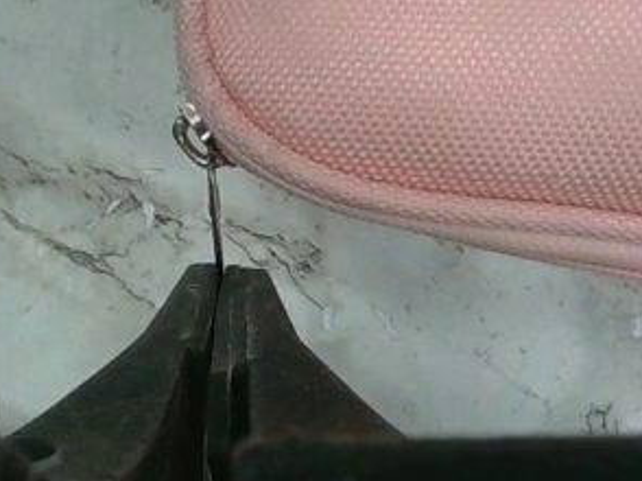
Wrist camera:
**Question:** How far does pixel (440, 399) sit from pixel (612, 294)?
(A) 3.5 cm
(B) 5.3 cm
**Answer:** (B) 5.3 cm

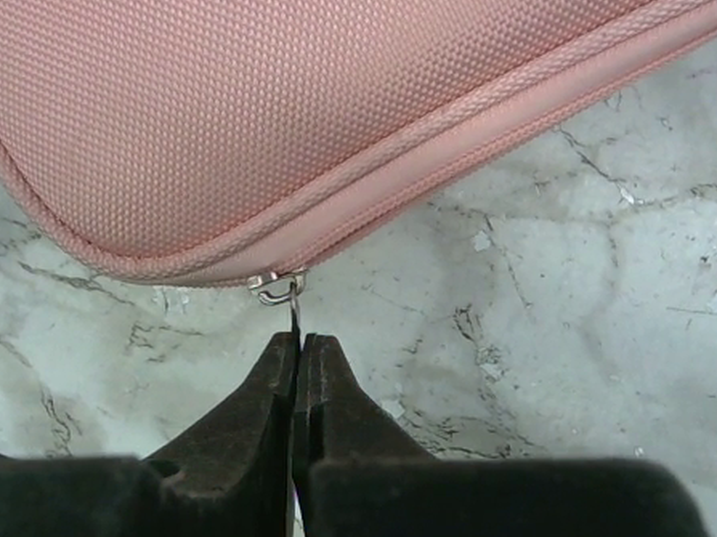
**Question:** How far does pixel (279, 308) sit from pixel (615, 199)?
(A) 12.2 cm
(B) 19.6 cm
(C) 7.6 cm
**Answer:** (A) 12.2 cm

